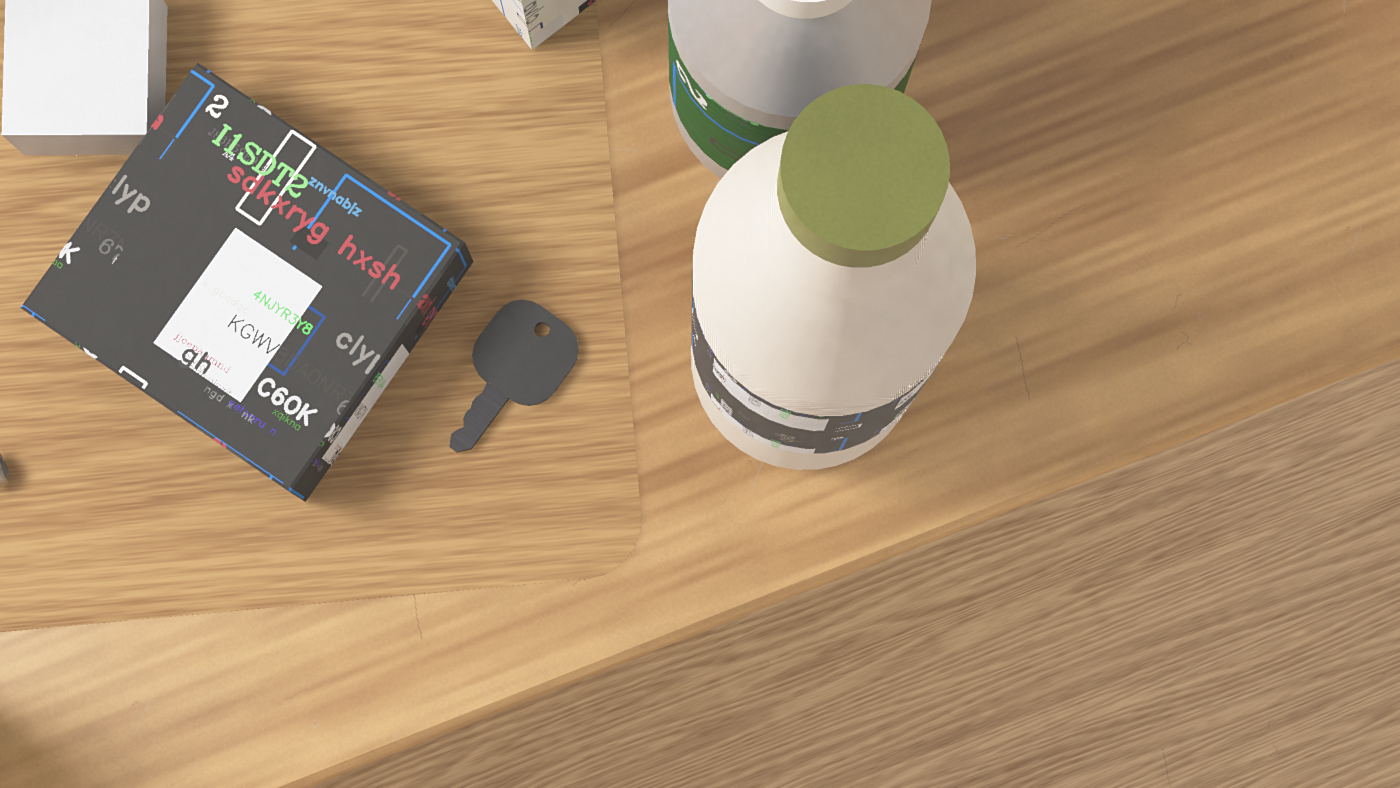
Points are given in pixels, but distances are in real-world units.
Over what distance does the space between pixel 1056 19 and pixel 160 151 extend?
23.9cm

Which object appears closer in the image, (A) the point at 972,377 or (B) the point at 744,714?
(A) the point at 972,377

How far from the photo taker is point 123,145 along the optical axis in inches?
26.94

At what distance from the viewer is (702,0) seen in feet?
1.961

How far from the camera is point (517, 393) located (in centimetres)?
68.5

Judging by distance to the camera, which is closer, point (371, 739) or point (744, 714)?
point (371, 739)

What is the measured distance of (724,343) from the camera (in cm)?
54.9

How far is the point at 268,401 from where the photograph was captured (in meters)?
0.658

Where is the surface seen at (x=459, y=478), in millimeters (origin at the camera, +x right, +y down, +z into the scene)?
(-63, 22, 685)

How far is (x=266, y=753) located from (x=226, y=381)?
98 mm

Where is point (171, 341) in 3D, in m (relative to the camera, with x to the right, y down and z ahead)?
(-0.133, -0.013, 0.660)

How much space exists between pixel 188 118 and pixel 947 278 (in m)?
0.230

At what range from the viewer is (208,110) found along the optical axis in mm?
668

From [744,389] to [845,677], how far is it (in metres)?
0.976

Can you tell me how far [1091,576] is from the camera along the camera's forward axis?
60.75 inches

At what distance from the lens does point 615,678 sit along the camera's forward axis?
1533 mm
